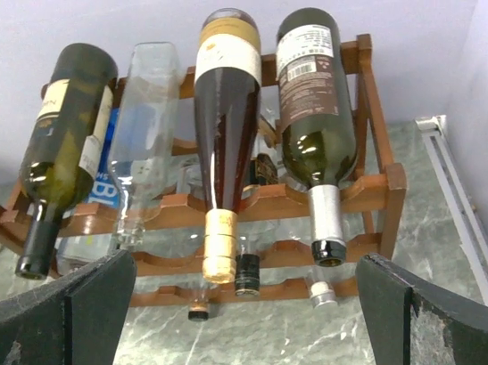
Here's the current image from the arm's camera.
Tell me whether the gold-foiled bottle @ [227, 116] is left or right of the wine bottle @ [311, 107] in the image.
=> left
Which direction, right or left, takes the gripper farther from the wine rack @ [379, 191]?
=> left
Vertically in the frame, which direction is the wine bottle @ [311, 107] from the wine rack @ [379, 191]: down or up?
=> up
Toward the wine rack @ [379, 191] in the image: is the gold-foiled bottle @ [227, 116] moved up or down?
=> down
